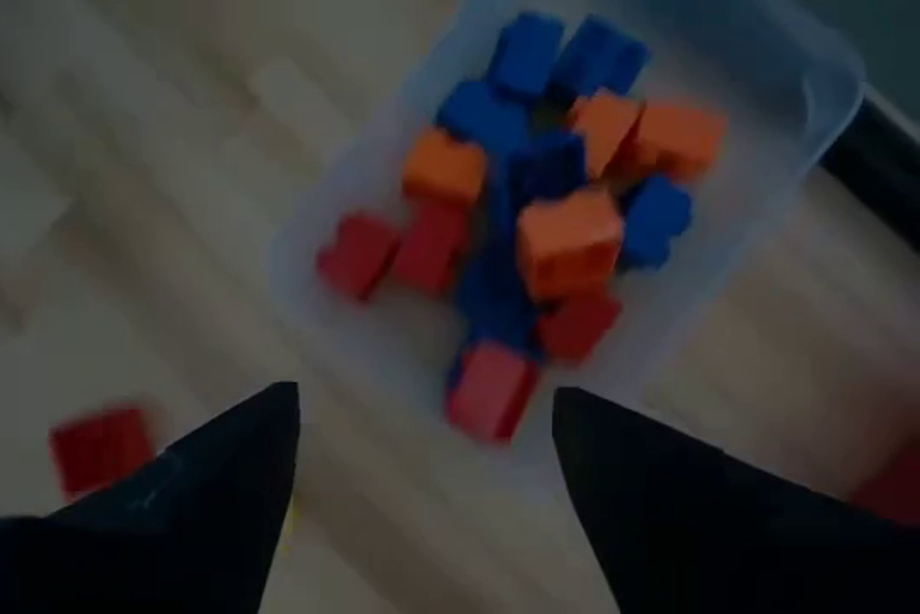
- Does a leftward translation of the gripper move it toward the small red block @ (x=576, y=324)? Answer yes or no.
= no
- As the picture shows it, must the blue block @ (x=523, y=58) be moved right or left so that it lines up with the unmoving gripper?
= left
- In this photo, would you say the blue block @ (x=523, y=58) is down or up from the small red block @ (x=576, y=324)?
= up
